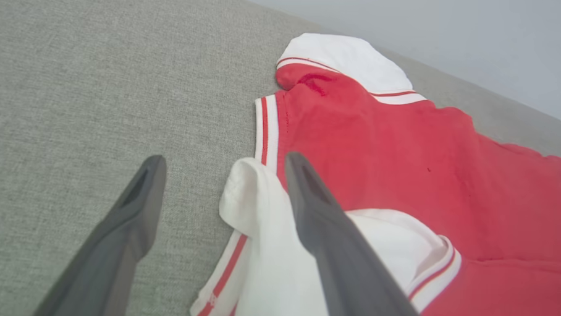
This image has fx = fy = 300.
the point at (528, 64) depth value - 67.4 centimetres
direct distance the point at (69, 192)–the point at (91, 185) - 1.1 centimetres
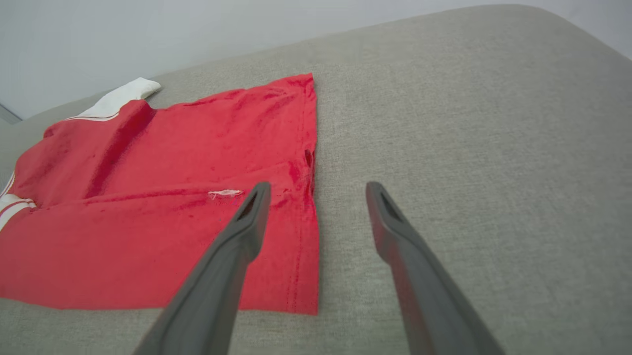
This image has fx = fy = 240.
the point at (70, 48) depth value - 53.7 centimetres
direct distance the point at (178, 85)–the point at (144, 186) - 20.6 centimetres
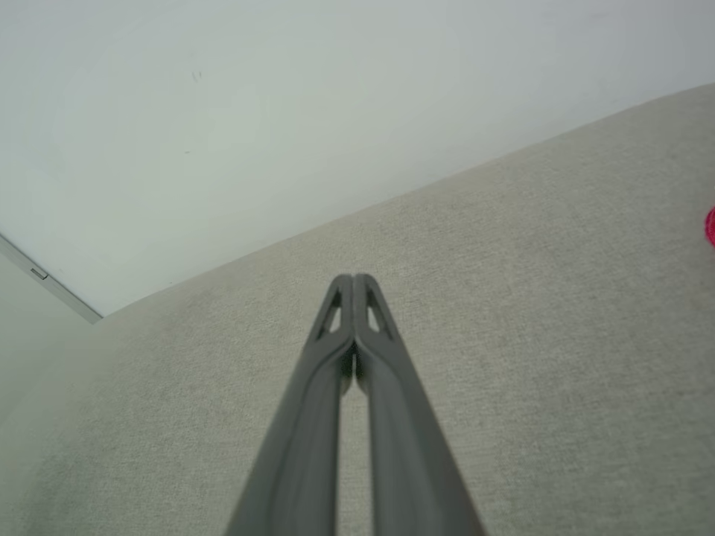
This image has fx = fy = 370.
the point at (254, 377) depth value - 31.8 centimetres
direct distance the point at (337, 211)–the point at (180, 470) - 49.9 centimetres
